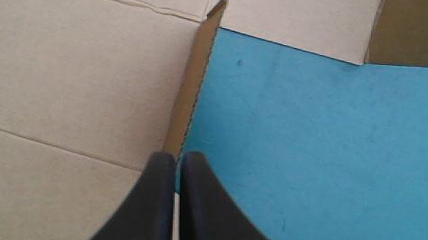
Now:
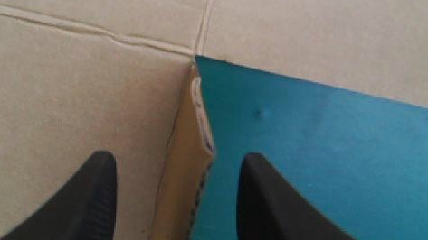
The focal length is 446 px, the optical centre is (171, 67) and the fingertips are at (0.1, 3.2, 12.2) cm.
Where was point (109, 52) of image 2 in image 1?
[148, 18]
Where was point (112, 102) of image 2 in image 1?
[147, 50]
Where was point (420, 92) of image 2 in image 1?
[335, 50]
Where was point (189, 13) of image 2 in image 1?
out of view
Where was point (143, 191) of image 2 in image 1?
[162, 111]
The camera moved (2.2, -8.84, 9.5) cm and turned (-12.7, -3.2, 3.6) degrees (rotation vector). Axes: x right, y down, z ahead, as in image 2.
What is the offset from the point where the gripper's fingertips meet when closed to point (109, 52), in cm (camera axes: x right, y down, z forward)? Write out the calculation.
Match in image 1: (148, 18)
Lens distortion: small
Corrected for the turn = (148, 18) rotated by (12.7, 3.2, -3.6) degrees = (166, -85)
Disparity in y = -85 − 52 = -137 px
Pixels from centre = -85 − 67 = -152 px
Depth = (focal length × move down − pixels from centre × move ahead) ÷ disparity = (446 × (-8.84) − (-152) × 9.5) ÷ (-137) = (-3942.64 − (-1444)) ÷ (-137) = -2498.64 ÷ (-137) = 18.2 cm
Right of the camera = (x − centre x) × depth ÷ focal length = (109 − 171) × 18.2 ÷ 446 = -2.5 cm
Down from the camera = (y − centre y) × depth ÷ focal length = (52 − 67) × 18.2 ÷ 446 = -0.6 cm
Offset = (right, down, depth) − fingertips = (-2.5, -0.6, 18.2) − (0.1, 3.2, 12.2) = (-2.6, -3.8, 6.0) cm
Is that point where the fingertips would close? no
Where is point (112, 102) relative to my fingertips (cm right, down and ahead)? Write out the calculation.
Match in image 1: (147, 50)
Lens distortion: small
Corrected for the turn = (147, 50) rotated by (12.7, 3.2, -3.6) degrees = (167, -51)
Disparity in y = -51 − 102 = -153 px
Pixels from centre = -51 − 67 = -118 px
Depth = (focal length × move down − pixels from centre × move ahead) ÷ disparity = (446 × (-8.84) − (-118) × 9.5) ÷ (-153) = (-3942.64 − (-1121)) ÷ (-153) = -2821.64 ÷ (-153) = 18.4 cm
Right of the camera = (x − centre x) × depth ÷ focal length = (112 − 171) × 18.4 ÷ 446 = -2.4 cm
Down from the camera = (y − centre y) × depth ÷ focal length = (102 − 67) × 18.4 ÷ 446 = 1.4 cm
Offset = (right, down, depth) − fingertips = (-2.4, 1.4, 18.4) − (0.1, 3.2, 12.2) = (-2.5, -1.8, 6.2) cm
Is that point where the fingertips would close? no
